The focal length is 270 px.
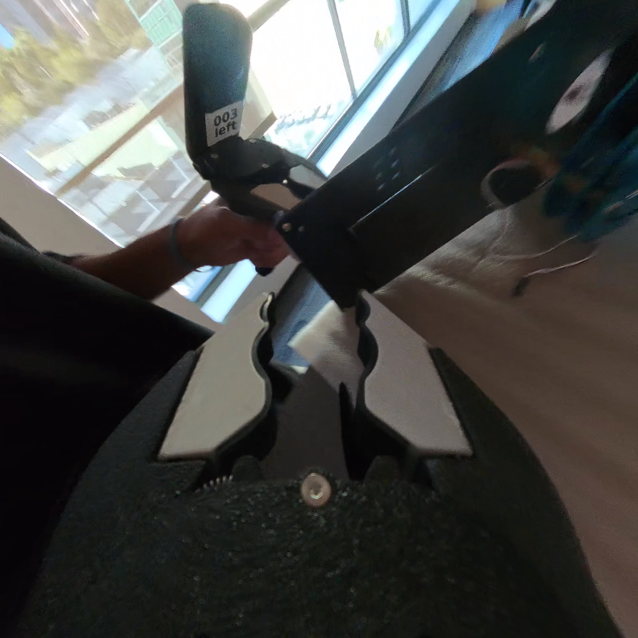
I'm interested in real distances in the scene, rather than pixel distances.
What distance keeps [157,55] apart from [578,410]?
184.2 cm

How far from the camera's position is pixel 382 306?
0.116m

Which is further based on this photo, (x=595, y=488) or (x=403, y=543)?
(x=595, y=488)

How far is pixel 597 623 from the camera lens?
4.0 cm

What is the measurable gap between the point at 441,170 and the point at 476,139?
0.023 metres

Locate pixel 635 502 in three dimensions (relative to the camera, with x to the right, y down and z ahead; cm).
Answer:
(14.6, 8.4, 12.3)

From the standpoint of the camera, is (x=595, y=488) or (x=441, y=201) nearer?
(x=595, y=488)

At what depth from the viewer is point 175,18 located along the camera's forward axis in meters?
1.202

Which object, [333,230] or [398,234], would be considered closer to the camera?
[333,230]

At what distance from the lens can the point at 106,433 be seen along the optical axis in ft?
0.621

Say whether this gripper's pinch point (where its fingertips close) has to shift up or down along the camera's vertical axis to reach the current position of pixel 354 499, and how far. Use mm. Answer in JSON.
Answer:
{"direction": "down", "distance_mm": 49}

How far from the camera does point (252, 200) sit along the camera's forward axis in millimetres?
203

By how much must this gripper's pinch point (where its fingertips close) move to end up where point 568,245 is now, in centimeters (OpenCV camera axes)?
(18.4, -3.9, 4.5)

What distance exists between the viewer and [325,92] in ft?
7.173

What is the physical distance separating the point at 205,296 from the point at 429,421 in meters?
1.796

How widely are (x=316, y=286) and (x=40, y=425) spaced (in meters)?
1.709

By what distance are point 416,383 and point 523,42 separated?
166 mm

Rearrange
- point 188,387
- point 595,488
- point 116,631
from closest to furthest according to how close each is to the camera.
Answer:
point 116,631
point 188,387
point 595,488

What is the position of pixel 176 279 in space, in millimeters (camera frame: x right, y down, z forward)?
(-159, -44, 298)

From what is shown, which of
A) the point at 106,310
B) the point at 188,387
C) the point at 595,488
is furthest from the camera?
the point at 106,310

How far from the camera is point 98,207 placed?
1228 mm

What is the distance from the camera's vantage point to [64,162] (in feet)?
3.649

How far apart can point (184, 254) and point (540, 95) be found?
29.3 centimetres

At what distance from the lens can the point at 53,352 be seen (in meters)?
0.146

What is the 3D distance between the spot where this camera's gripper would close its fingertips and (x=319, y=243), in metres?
0.035

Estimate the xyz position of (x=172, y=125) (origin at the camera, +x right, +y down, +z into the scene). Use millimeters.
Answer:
(-731, -962, 1333)

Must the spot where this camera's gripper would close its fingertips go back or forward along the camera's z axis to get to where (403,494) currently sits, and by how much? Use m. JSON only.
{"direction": "back", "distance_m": 0.102}
